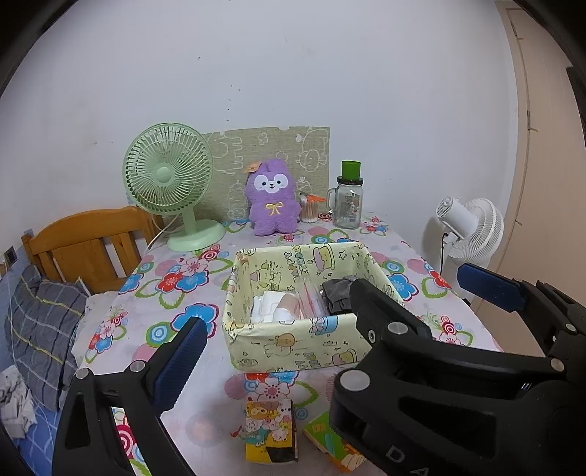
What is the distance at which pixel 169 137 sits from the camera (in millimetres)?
363

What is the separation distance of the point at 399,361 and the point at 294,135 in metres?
0.668

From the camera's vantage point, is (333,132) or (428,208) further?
(428,208)

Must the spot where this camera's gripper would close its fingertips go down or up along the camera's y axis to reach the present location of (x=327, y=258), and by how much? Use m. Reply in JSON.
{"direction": "up", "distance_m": 0.031}

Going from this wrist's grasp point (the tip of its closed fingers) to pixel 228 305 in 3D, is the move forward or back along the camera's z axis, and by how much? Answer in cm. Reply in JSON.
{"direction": "forward", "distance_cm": 9.9}

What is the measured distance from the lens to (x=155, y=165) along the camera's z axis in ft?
1.228

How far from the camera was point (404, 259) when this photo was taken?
1.569ft

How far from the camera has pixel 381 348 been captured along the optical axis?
0.197ft

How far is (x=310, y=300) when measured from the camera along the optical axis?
30.5 centimetres

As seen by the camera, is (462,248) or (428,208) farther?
(428,208)

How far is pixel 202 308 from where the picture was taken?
360mm

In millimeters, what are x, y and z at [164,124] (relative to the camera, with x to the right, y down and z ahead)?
(-266, -268, 346)

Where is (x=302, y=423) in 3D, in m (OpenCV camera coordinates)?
(0.008, 0.184, 0.198)

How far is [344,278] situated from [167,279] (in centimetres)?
36.5

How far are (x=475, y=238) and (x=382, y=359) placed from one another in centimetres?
82.2

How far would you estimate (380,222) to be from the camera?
2.170ft

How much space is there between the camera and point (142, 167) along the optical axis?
1.219ft

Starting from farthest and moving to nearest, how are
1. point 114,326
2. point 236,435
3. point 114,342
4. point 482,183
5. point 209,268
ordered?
point 482,183 → point 209,268 → point 114,326 → point 114,342 → point 236,435

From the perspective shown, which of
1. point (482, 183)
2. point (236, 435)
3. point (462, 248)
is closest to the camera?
point (236, 435)

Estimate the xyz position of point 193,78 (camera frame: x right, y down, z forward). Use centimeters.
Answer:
(-29.6, -51.6, 45.0)

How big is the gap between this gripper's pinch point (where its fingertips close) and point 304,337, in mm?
95

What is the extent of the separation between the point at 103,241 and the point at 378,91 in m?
1.111

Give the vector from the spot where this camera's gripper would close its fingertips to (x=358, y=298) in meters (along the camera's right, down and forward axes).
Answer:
(0.029, -0.016, -0.033)

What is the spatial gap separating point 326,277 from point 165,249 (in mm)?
450

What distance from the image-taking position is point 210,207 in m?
0.670

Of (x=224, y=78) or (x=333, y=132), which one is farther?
(x=333, y=132)

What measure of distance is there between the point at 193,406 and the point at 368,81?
34.38 inches
